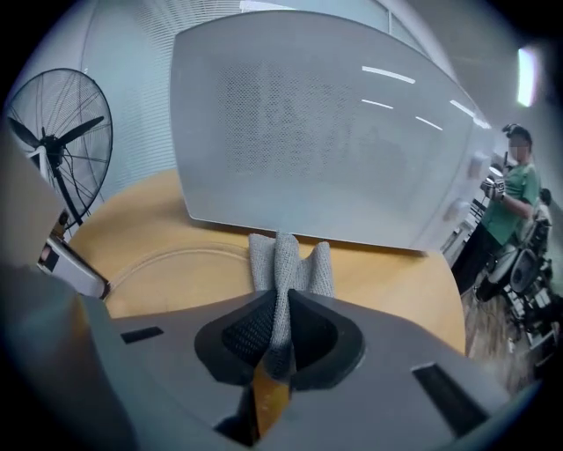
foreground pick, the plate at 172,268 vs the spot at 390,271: The plate at 172,268.
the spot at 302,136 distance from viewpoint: 10.5 cm.
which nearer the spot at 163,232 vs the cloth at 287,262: The cloth at 287,262.
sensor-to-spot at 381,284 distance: 13.6 cm.
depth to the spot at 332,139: 10.3 cm.
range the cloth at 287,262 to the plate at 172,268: 13.1 cm.
